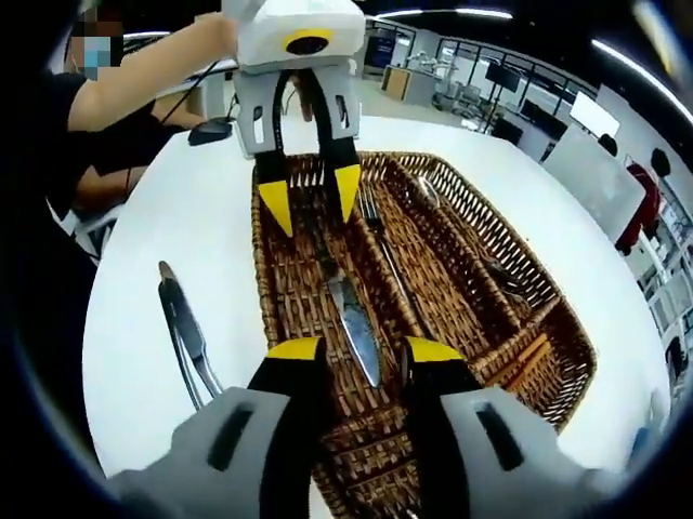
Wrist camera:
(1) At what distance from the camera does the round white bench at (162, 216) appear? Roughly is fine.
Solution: 21 cm
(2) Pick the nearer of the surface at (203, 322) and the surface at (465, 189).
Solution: the surface at (203, 322)
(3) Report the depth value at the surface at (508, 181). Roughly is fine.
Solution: 44 cm
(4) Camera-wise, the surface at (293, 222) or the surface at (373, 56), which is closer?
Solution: the surface at (293, 222)
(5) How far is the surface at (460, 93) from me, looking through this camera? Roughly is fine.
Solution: 361 cm
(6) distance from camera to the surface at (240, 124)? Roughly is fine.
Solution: 13 cm
